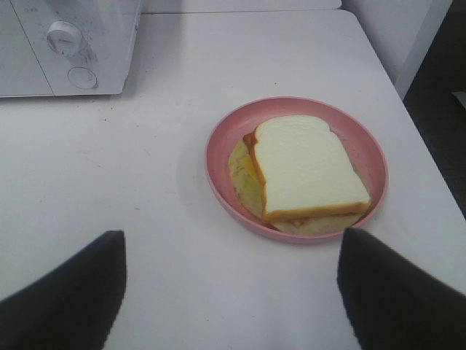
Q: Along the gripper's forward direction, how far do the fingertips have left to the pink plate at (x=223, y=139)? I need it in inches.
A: approx. 13.1 inches
